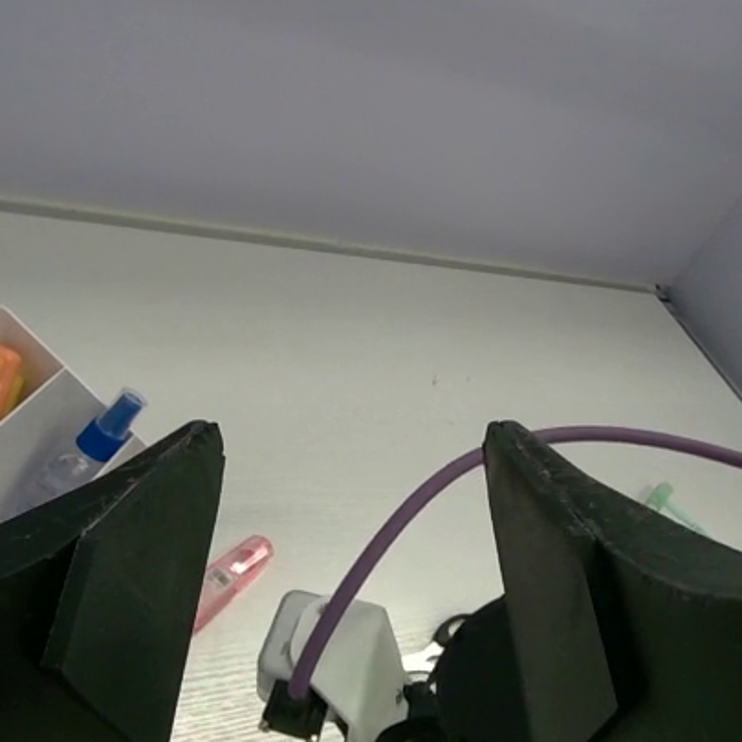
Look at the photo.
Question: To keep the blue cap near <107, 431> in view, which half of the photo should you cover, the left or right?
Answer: right

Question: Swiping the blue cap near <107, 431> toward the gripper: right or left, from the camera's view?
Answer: right

